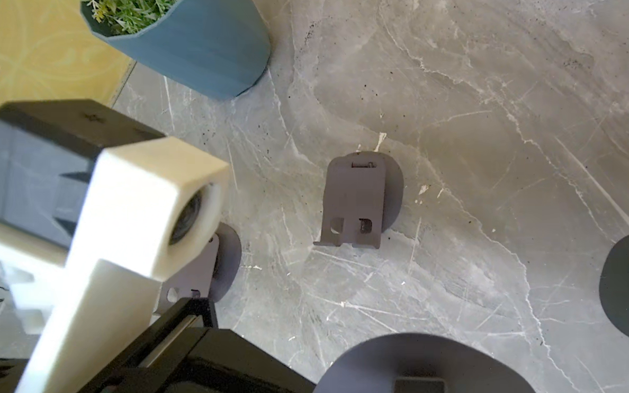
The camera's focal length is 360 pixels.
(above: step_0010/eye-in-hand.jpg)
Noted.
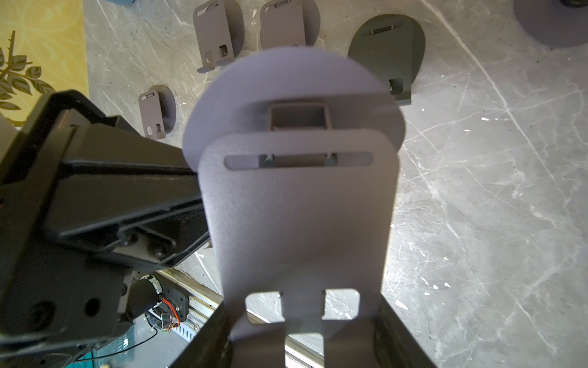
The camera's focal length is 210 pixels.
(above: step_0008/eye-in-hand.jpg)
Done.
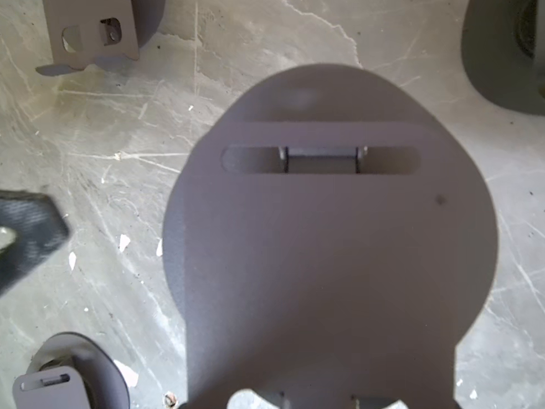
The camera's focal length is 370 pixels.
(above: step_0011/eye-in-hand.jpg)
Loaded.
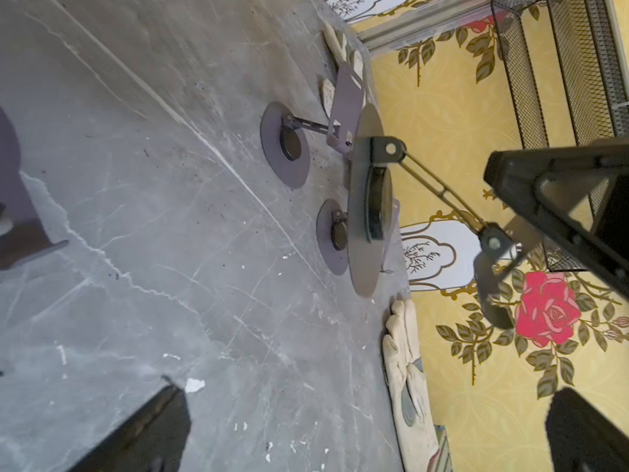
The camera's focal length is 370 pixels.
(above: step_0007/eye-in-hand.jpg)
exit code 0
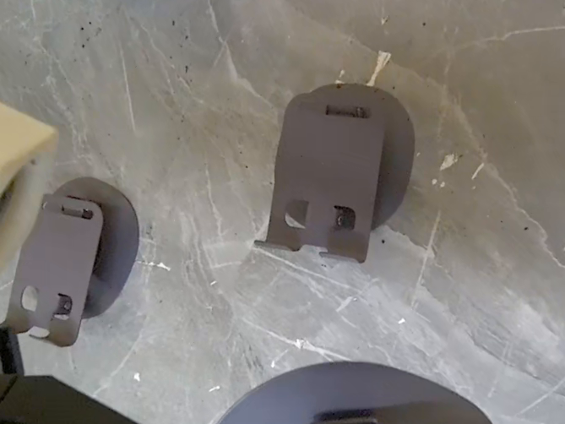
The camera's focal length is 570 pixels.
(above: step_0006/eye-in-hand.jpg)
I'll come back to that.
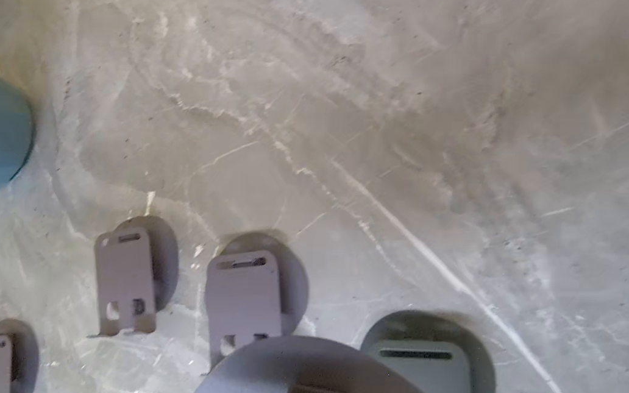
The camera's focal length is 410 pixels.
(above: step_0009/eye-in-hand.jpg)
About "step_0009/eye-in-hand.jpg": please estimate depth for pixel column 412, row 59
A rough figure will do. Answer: 312 mm
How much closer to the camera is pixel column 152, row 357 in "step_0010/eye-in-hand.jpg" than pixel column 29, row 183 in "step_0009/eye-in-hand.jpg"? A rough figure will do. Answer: 262 mm
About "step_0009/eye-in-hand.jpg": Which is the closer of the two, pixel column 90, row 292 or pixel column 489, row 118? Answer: pixel column 489, row 118
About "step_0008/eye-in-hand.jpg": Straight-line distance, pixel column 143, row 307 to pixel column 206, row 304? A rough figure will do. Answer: 133 mm
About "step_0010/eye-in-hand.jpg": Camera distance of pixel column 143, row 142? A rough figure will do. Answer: 112 mm
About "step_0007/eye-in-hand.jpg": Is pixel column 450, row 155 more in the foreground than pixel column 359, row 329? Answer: no
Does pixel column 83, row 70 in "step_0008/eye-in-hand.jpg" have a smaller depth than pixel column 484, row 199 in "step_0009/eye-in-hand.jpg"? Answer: no
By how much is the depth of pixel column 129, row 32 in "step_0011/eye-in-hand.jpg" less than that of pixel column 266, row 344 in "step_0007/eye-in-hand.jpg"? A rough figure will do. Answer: 89 mm
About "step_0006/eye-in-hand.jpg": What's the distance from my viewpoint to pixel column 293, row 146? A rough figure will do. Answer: 317 mm
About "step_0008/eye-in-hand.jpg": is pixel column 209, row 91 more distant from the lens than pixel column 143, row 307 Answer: no
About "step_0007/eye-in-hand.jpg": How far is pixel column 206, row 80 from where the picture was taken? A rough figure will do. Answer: 302 mm
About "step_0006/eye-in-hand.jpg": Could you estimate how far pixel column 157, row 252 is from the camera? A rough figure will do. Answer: 368 mm
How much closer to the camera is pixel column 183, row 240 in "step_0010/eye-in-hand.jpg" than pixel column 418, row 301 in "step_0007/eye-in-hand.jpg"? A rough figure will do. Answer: 621 mm
